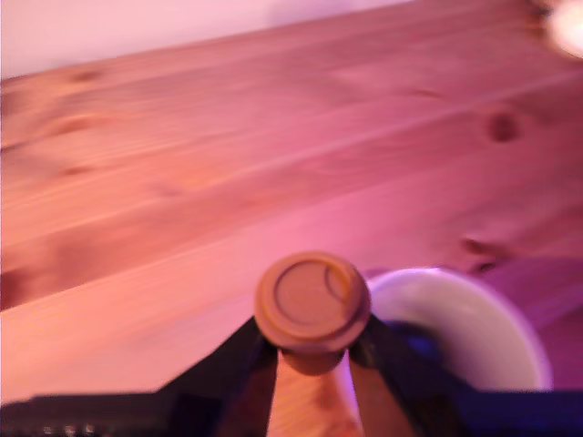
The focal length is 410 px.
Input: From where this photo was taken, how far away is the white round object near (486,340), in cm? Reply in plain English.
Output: It's about 19.0 cm away.
